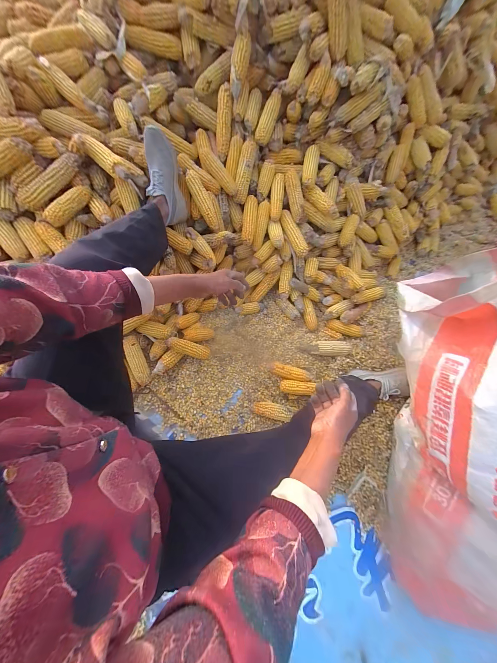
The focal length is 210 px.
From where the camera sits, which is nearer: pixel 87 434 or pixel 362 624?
pixel 87 434

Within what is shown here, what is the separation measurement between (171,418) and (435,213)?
1.38m

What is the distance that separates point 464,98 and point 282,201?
0.99 meters

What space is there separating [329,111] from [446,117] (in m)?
0.63

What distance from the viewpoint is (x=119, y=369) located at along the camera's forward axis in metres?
0.47

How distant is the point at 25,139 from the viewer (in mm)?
551

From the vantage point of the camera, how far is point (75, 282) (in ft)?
0.93

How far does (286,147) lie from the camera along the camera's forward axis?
76.7cm

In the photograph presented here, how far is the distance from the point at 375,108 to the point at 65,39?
3.521 ft

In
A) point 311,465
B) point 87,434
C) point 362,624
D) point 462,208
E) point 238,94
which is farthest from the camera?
point 462,208

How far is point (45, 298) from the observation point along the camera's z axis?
0.803 ft

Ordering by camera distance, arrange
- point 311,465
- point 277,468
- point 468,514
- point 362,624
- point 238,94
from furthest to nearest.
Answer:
point 238,94 → point 362,624 → point 468,514 → point 277,468 → point 311,465

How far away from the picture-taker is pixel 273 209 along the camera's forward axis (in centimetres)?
76.0

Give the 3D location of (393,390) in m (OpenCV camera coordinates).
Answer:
(0.443, 0.180, 0.654)

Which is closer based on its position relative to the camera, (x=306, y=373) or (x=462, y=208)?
(x=306, y=373)

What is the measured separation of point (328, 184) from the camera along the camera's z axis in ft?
2.55

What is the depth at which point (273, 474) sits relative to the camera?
38.8cm

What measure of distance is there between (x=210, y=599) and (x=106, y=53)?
4.268ft

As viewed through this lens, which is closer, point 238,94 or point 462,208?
point 238,94

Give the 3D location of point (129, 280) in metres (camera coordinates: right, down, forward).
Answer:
(-0.185, -0.079, 0.331)

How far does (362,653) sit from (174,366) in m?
0.90

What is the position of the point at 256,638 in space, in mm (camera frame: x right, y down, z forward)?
(6, 249, 174)

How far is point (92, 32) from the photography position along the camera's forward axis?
683mm
